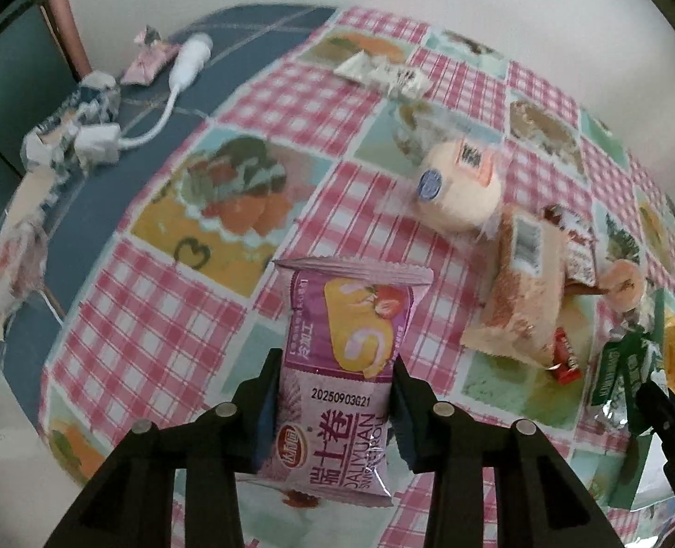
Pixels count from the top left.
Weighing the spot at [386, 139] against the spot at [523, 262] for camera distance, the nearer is the spot at [523, 262].
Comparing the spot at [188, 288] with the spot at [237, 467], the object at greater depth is the spot at [188, 288].
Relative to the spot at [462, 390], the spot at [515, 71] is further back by 11.9cm.
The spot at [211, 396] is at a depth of 13.6cm.
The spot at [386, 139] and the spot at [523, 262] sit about 14.0cm from each other.
